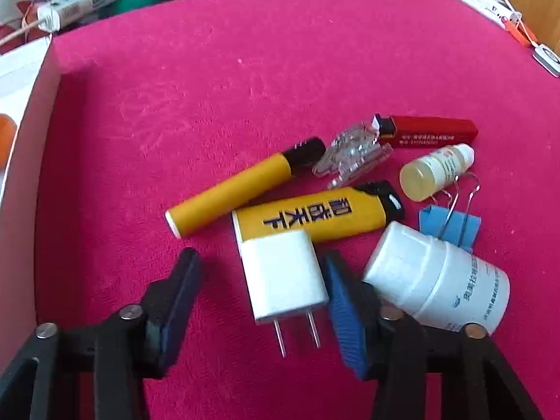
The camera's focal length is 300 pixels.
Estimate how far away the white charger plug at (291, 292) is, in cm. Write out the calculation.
True span ≈ 2.6 cm
Opposite edges: (250, 301), (324, 285)
Span in pixels = √((324 - 250)² + (301 - 285)²) = 76 px
Depth = focal length × true span / span in pixels = 300 × 2.6 / 76 = 10.3 cm
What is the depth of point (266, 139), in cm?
16.7
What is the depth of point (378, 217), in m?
0.12
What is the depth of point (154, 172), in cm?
15.4
